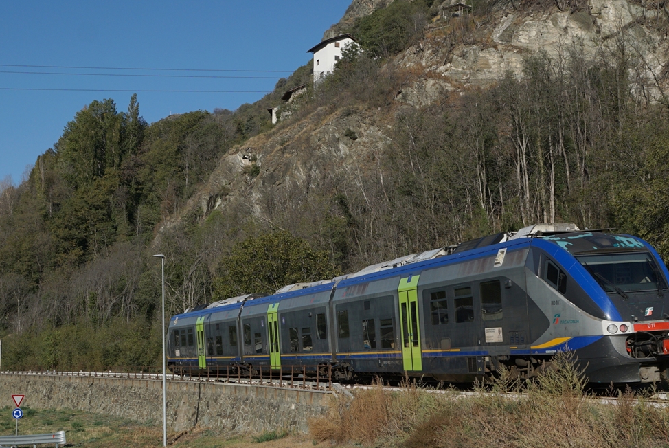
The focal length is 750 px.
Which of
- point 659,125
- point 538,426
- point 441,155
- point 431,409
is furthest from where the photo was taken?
point 441,155

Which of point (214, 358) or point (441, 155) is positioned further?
point (441, 155)

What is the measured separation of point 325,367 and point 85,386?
35930 millimetres

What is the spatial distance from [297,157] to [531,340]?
64.8m

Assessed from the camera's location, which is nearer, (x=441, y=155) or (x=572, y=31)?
(x=441, y=155)

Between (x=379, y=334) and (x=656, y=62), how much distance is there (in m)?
56.5

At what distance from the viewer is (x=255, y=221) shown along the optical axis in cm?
6924

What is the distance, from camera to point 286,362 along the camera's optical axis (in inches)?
1118

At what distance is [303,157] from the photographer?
3077 inches

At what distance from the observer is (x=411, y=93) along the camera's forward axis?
7888 centimetres

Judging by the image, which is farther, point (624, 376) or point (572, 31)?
point (572, 31)

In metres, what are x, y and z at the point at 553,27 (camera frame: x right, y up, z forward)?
(21.67, 19.42, 73.91)

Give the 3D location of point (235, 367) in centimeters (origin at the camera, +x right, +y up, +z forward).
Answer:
(-449, -653, 3432)

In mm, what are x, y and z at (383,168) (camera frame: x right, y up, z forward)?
(4502, 5130, 68666)

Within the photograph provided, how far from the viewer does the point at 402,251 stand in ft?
185

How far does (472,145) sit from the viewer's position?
2259 inches

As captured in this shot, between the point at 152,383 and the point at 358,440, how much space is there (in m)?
28.8

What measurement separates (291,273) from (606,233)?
3217 centimetres

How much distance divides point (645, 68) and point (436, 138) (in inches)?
805

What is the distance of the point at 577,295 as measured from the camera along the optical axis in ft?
46.8

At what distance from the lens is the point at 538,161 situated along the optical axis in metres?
54.0

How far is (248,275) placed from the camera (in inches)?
1833

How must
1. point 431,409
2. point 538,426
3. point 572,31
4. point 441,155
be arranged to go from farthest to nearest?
point 572,31 > point 441,155 > point 431,409 > point 538,426
